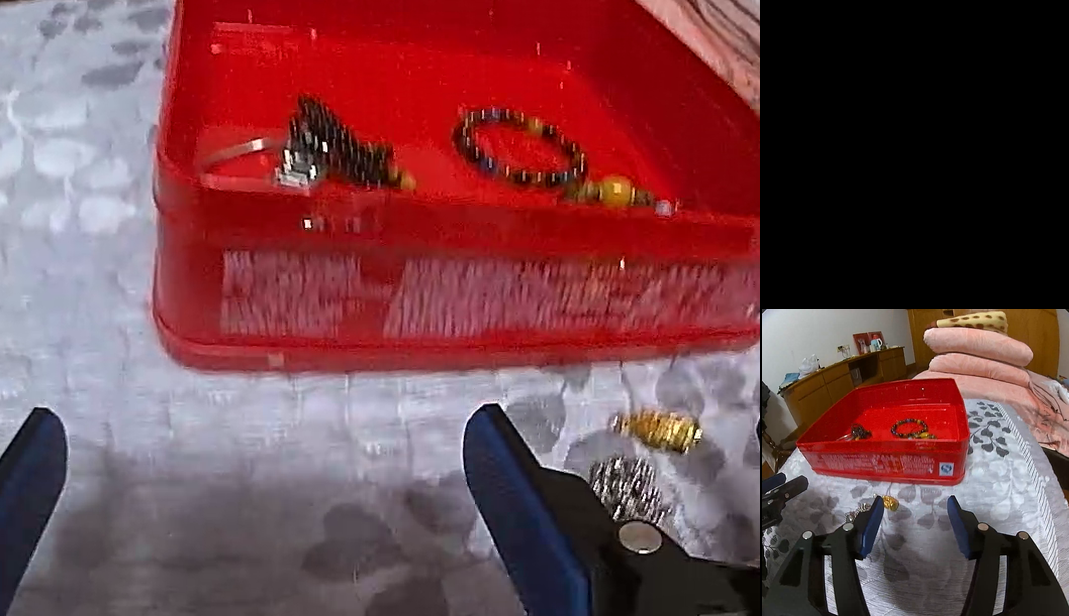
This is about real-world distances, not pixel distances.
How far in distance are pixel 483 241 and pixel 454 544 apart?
7.8 cm

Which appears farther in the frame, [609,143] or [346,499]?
[609,143]

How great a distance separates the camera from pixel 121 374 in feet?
0.532

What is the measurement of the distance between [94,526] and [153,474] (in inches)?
0.82

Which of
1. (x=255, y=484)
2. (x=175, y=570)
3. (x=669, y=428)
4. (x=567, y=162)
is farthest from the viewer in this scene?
(x=567, y=162)

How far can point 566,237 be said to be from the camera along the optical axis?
152 millimetres

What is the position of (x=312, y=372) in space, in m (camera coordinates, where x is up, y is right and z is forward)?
(-0.019, -0.019, 0.179)

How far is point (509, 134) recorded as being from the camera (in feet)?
0.958

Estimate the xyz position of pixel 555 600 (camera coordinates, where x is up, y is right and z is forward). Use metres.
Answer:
(-0.041, 0.026, 0.078)

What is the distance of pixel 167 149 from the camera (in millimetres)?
130

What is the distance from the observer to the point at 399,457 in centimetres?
16.9

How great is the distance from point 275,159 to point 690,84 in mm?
213

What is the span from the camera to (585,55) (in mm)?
355

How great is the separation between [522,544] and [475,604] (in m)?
0.067

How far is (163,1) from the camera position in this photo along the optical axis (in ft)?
1.044

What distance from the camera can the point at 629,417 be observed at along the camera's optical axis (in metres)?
0.197

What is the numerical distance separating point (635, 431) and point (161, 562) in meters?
0.149

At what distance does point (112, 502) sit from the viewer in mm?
139

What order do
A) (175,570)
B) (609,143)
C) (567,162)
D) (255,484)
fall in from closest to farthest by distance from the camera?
(175,570), (255,484), (567,162), (609,143)

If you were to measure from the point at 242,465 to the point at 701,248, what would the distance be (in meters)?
0.145

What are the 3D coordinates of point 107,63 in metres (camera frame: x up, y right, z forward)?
(0.118, -0.130, 0.263)

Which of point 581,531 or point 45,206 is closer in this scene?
point 581,531
